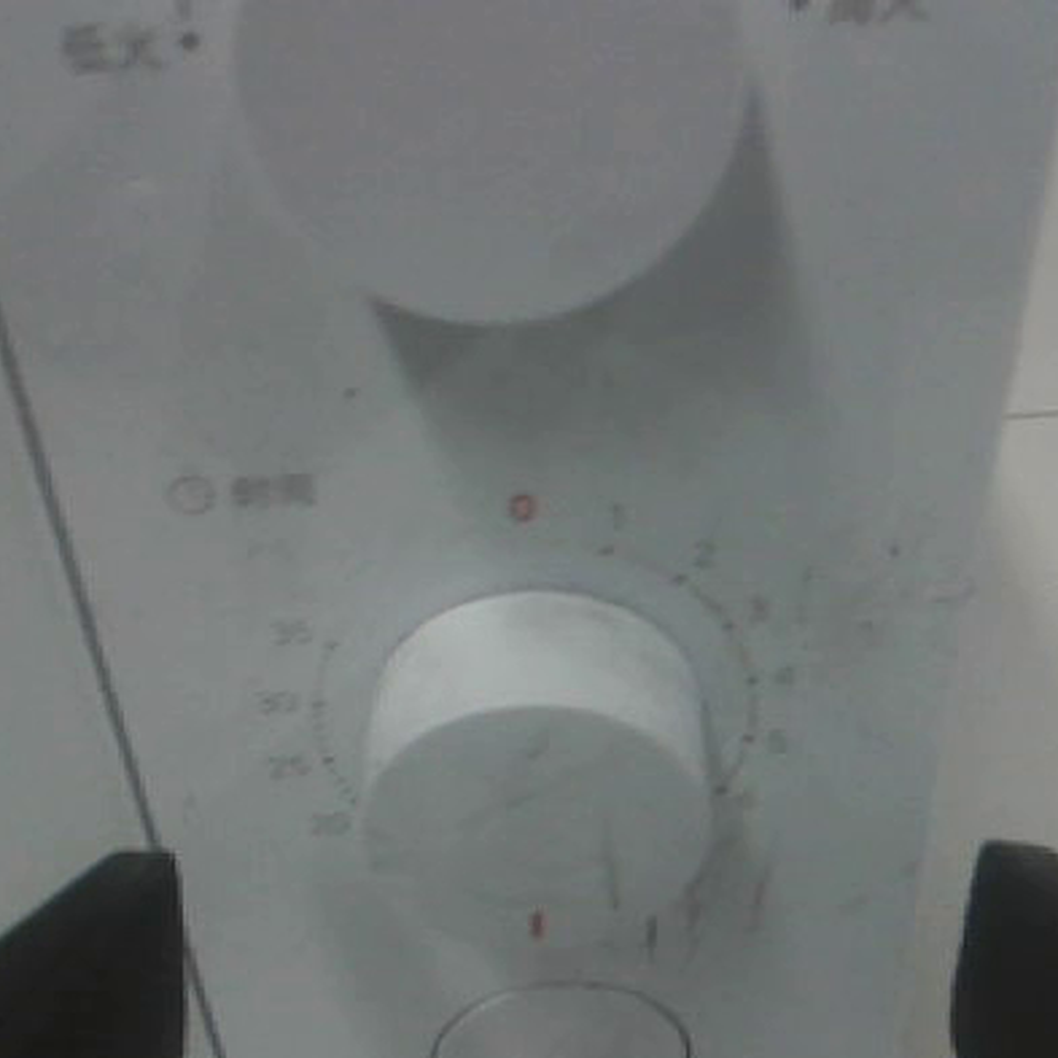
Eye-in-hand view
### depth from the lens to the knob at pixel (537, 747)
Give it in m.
0.130 m

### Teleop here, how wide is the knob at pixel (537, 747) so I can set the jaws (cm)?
3.4 cm

